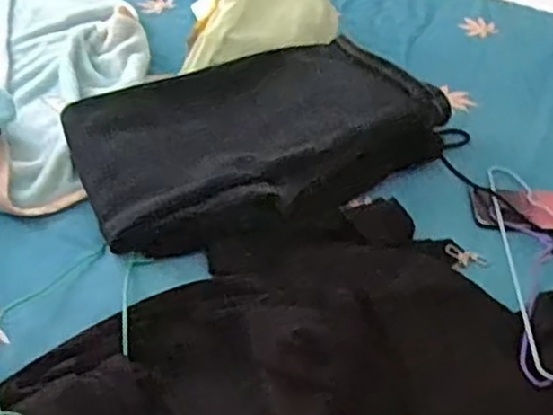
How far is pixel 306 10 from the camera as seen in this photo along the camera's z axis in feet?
3.65

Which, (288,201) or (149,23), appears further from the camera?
(149,23)

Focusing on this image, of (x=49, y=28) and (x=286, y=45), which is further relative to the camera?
(x=49, y=28)

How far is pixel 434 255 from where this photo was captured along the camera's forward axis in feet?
2.74

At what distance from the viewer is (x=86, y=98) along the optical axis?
40.49 inches

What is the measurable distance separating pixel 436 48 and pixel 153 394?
2.777 ft

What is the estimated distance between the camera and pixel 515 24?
1.30 metres

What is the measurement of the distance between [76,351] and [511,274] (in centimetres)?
49.0

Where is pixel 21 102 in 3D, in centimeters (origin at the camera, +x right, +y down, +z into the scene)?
(-38.3, -15.7, 104.8)

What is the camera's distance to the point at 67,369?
675mm

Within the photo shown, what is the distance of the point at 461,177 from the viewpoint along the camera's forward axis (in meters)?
0.97

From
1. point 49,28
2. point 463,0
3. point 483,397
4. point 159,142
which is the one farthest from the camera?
point 463,0

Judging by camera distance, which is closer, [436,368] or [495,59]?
[436,368]

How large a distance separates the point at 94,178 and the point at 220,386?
1.161 ft

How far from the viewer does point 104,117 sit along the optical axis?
0.98 meters

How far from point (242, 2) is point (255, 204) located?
38.3cm

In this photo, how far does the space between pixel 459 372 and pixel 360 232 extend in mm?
224

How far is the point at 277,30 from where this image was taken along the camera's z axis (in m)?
1.07

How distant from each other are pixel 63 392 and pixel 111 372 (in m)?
0.05

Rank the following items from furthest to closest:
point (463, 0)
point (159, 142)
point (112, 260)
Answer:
point (463, 0), point (159, 142), point (112, 260)

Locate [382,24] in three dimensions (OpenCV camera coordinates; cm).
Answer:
(19.7, -33.8, 129.5)

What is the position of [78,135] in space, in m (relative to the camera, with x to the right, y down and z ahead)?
(-0.270, -0.099, 0.952)

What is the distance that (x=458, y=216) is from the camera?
2.993 feet
